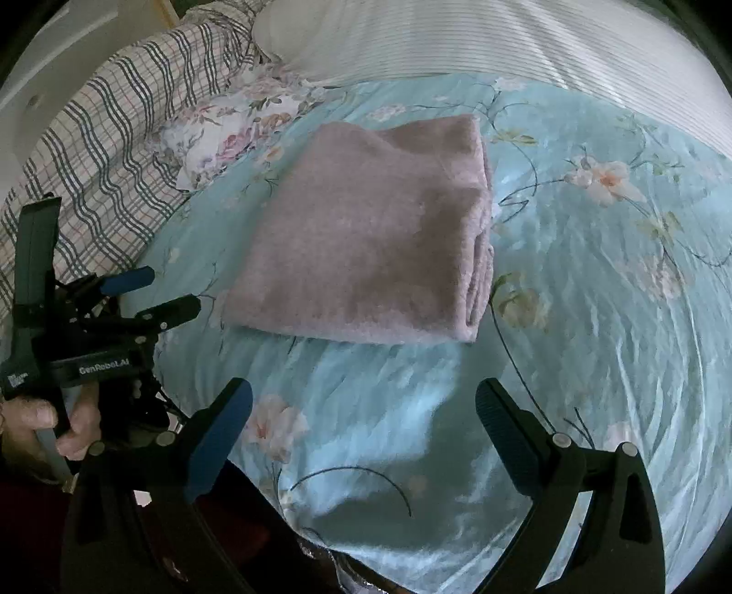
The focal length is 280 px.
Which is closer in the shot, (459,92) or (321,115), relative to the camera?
(459,92)

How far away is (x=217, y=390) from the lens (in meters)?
0.223

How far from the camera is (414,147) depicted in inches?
11.13

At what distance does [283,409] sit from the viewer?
195 millimetres

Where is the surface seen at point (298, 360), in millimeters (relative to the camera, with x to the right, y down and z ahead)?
(-52, 45, 213)

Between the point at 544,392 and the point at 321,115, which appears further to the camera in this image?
the point at 321,115

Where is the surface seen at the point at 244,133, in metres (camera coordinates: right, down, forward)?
(-0.288, -0.408, 0.548)

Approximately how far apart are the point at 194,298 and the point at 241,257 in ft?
0.487

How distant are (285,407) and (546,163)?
1.283 feet

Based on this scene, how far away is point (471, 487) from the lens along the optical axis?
126mm

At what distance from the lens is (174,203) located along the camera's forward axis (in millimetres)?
516

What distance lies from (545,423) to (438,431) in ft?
0.221

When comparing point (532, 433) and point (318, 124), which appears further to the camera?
point (318, 124)

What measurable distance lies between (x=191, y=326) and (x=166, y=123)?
58.2cm

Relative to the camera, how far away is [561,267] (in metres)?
0.186

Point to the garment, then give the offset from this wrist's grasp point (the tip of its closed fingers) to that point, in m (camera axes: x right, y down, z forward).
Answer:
(366,238), offset (0.001, -0.086, 0.086)

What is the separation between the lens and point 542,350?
0.512 ft

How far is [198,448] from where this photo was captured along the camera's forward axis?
0.064 m
